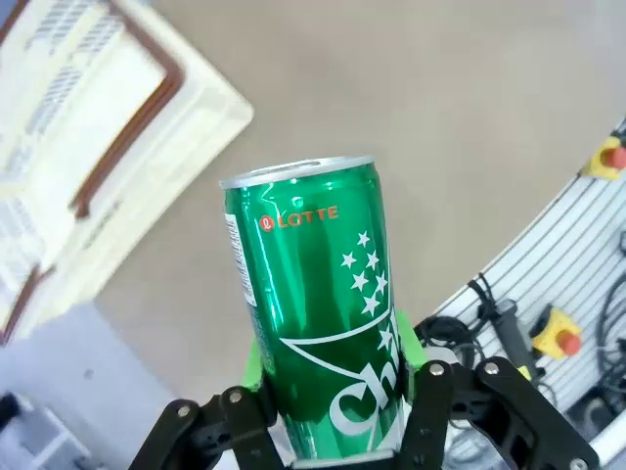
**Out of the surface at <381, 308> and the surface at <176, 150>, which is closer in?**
surface at <381, 308>

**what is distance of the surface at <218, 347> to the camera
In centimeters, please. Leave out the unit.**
48.0

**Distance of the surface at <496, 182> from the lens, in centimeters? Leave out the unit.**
40.3

